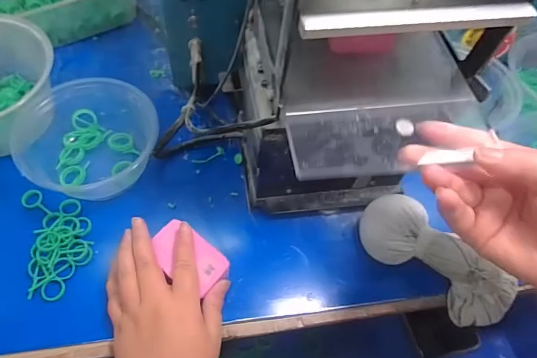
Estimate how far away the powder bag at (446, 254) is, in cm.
34.5
